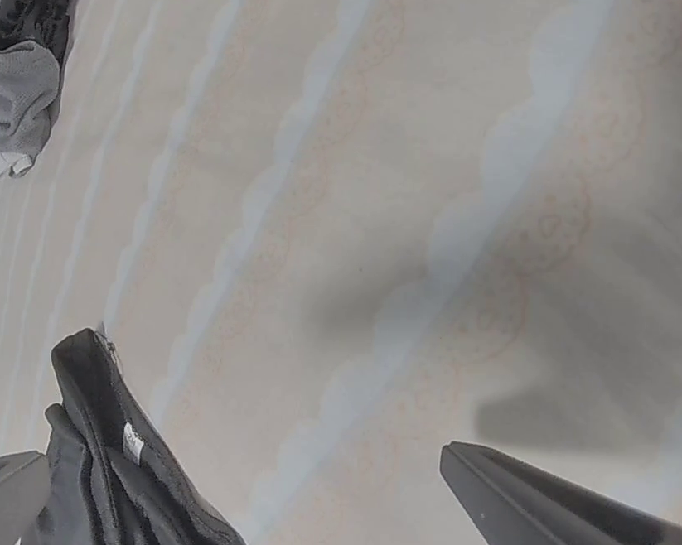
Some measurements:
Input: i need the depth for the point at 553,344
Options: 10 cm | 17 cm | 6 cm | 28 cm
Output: 10 cm
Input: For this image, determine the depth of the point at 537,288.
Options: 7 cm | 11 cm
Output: 11 cm
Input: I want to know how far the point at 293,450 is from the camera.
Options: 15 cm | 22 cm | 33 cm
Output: 15 cm
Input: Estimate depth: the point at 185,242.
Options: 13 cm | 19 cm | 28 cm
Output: 19 cm
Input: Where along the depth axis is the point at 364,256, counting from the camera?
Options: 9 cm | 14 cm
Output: 14 cm
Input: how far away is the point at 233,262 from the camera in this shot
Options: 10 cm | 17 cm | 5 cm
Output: 17 cm
